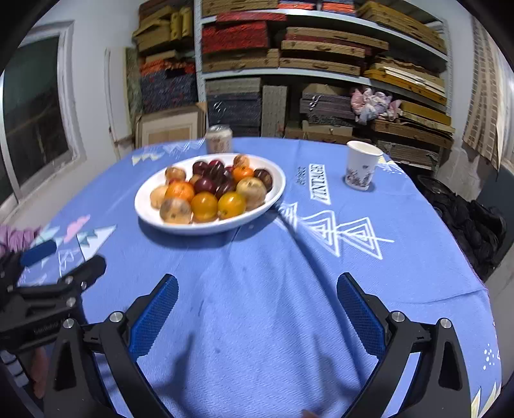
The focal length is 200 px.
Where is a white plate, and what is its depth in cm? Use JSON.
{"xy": [157, 179], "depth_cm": 35.3}
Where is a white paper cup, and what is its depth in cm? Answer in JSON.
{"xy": [363, 156], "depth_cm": 30.7}
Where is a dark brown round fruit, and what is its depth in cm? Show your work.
Location: (263, 174)
Edges: (257, 169), (272, 186)
Size in the image = √((272 - 257)² + (186 - 169)²) = 23 px
Physical size ≈ 3.8 cm
Distance = focal length × physical size / size in the image = 200 × 3.8 / 23 = 33.0 cm
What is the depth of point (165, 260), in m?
0.227
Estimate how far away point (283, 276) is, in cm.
20.8
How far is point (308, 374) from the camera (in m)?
0.122
